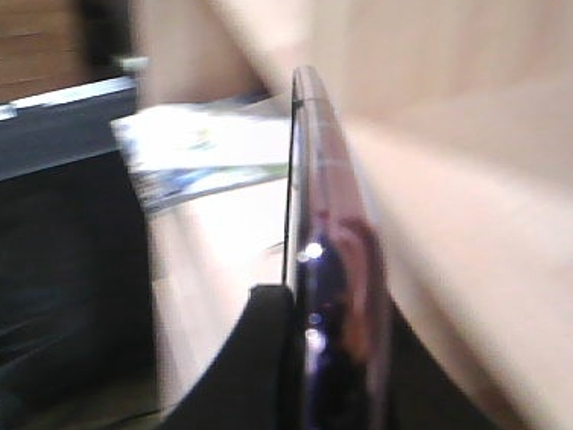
1. Are the camera and the phone at (321, 178) separated by more than 18 centimetres?
No
2. How far are the shelf at (561, 224) and point (470, 8) from each other? Answer in centimeters.
12.6
3. distance from point (426, 234) to the phone at (321, 178)? Answer in centimeters.
26.3
